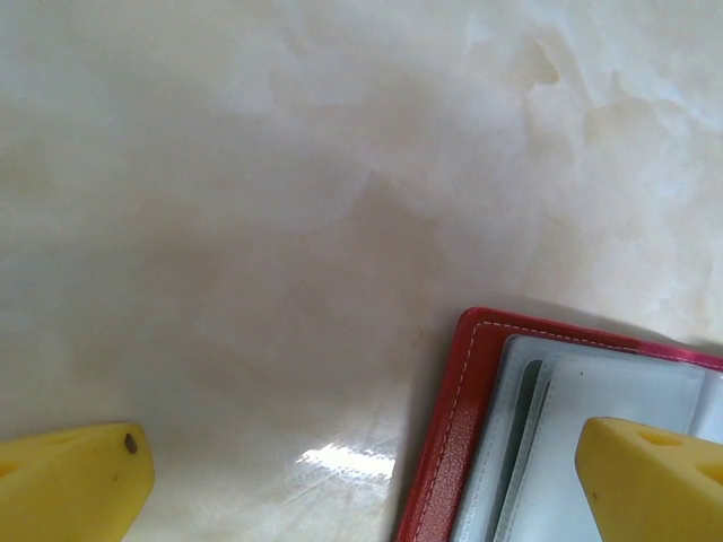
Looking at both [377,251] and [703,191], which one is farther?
[703,191]

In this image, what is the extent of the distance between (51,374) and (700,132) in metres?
0.169

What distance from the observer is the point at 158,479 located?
0.093 metres

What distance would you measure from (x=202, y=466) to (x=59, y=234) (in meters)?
0.055

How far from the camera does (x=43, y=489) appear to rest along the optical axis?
6.8cm

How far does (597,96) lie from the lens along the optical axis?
0.110m

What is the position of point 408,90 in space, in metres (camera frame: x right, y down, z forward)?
(0.012, -0.040, 0.096)

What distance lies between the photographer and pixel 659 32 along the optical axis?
0.113 m

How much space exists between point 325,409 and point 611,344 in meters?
0.077

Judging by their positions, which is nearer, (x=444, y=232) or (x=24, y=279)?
(x=24, y=279)

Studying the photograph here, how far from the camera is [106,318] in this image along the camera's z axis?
0.281 ft

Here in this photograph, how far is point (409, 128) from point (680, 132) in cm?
8.0

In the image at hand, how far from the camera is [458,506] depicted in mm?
108

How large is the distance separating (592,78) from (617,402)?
81 mm

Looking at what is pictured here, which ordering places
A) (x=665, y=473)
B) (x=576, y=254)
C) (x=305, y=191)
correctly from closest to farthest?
(x=665, y=473) → (x=305, y=191) → (x=576, y=254)

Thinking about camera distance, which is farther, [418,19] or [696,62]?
[696,62]

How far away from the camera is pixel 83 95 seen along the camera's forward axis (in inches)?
3.12

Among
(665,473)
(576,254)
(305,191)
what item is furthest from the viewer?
(576,254)

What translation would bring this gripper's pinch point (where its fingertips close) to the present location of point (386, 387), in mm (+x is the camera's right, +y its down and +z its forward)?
(7, -8, 11)

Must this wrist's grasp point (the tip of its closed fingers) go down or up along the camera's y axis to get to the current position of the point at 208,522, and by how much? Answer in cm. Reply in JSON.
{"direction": "down", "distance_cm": 2.1}

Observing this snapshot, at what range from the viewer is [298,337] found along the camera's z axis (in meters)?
0.097

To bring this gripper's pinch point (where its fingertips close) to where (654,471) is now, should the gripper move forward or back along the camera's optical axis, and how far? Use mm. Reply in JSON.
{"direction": "back", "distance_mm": 22}

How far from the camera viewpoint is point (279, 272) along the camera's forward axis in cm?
9.4

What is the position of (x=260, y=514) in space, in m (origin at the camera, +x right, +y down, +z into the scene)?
(-0.021, 0.055, 0.101)

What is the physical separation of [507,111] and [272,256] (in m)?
0.064

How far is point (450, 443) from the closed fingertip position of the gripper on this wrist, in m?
0.025

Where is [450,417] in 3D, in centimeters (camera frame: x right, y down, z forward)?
(2.3, 3.3, 10.4)
